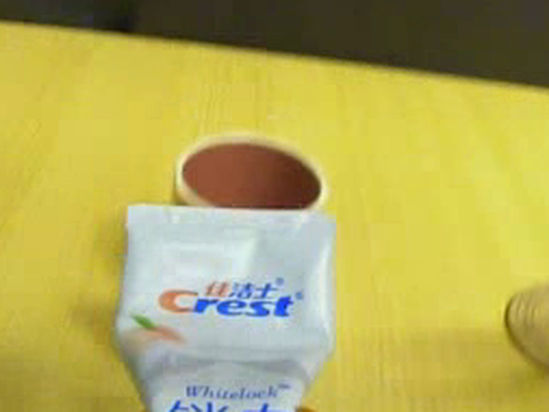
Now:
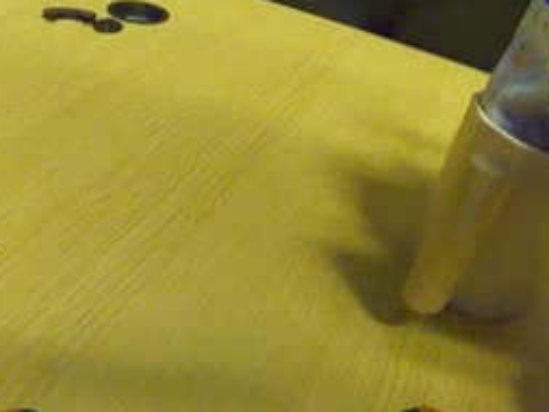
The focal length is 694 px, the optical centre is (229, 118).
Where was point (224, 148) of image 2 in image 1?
out of view
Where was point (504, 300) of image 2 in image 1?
hidden
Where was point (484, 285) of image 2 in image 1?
hidden
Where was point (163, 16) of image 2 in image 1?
out of view
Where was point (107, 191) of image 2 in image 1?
out of view
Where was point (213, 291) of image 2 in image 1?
out of view
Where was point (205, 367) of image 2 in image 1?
out of view
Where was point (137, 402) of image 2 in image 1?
out of view
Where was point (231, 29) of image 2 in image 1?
out of view
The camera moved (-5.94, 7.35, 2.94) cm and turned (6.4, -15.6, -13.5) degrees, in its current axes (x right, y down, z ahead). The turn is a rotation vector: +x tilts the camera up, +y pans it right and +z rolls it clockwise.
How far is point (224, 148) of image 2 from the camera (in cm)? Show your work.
Same point in image 1: out of view, so can't triangulate
Depth ≈ 40.3 cm
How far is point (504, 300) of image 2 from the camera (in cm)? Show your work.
Same point in image 1: hidden, so can't triangulate
Depth ≈ 29.9 cm
